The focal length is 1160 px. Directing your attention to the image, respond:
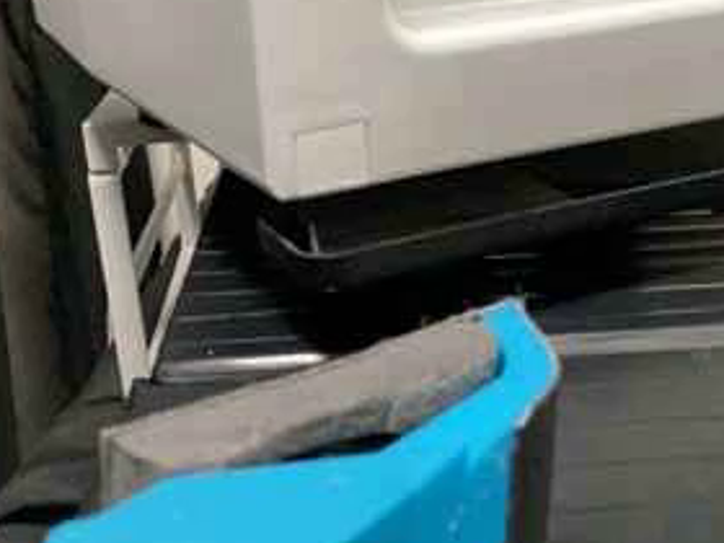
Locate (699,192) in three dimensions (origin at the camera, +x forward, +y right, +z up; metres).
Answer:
(0.318, 0.093, 0.022)

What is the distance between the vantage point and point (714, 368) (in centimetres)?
27.3

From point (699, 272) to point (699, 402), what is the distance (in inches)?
2.90

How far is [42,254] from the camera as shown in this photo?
85.0 cm

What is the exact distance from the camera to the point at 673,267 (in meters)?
0.329

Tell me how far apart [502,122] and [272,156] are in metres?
0.062

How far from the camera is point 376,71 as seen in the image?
10.57 inches

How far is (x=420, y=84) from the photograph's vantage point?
275mm

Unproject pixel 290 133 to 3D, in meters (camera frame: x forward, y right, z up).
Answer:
(0.264, -0.016, 0.032)

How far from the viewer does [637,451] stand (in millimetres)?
242

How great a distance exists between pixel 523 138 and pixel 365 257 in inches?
2.00

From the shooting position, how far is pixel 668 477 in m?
0.233

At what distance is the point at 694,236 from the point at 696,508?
0.480ft

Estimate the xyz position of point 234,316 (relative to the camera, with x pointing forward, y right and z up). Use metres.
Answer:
(0.320, -0.035, -0.012)

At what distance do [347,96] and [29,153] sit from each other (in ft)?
2.001

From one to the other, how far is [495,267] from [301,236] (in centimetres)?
6.5

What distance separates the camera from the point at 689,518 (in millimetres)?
219

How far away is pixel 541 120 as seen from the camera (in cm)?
29.5
